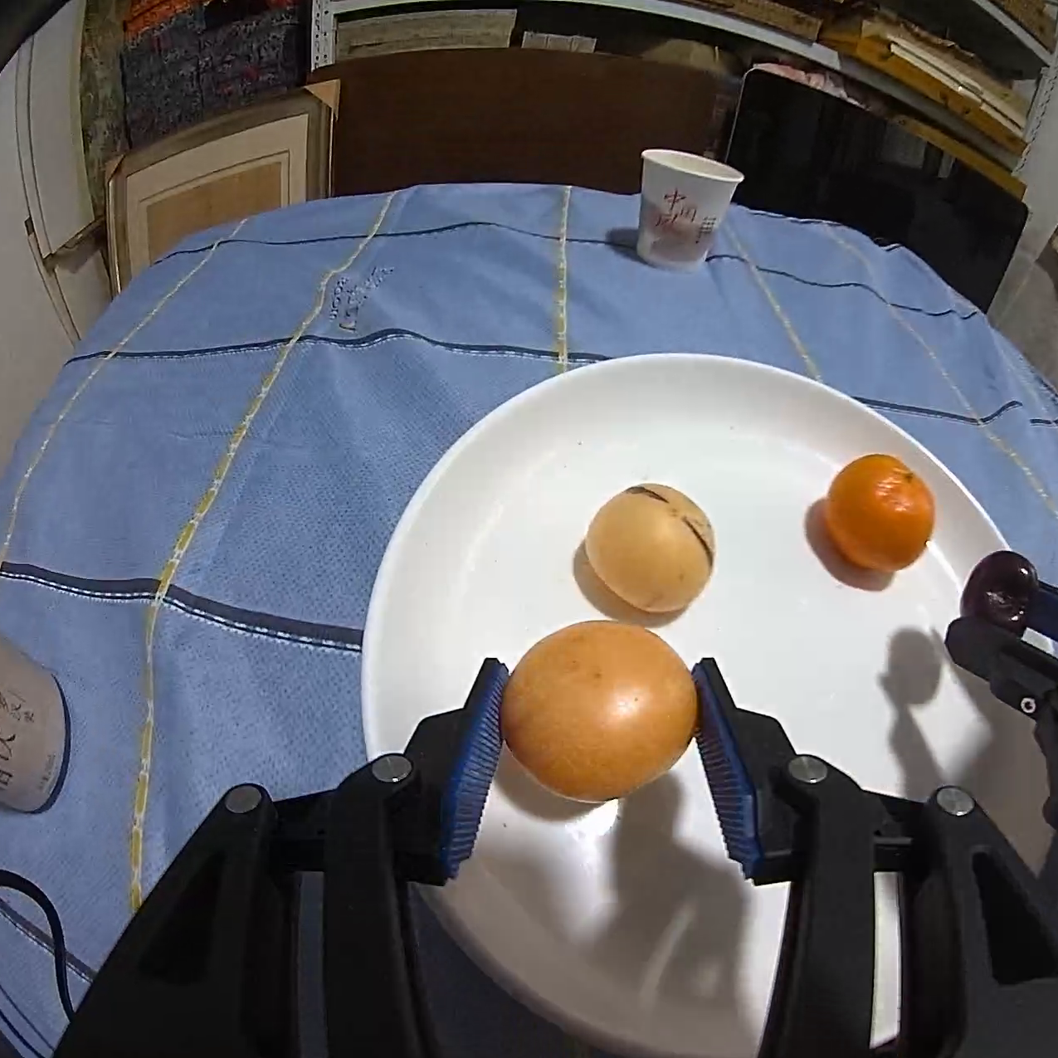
**If the paper cup located at (685, 188) were picked up and set down right beside the pale yellow round fruit located at (648, 541), would it have moved mostly away from the camera or toward the camera?**
Toward the camera

**Tearing strips off a print of this image starting at its top, which of the paper cup located at (685, 188) or the pale yellow round fruit located at (648, 541) is torn away first?**
The paper cup

**For a time-of-flight sensor at the lens, would the paper cup located at (685, 188) or the pale yellow round fruit located at (648, 541) return its echo later? Answer the paper cup located at (685, 188) or the pale yellow round fruit located at (648, 541).**
The paper cup

